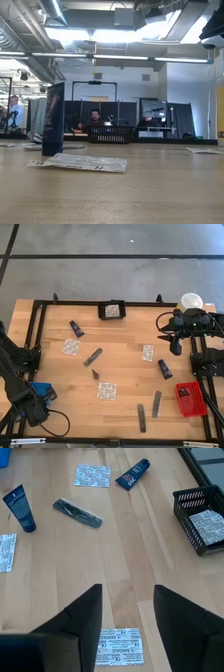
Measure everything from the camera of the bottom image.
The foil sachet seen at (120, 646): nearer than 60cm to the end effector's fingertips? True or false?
true
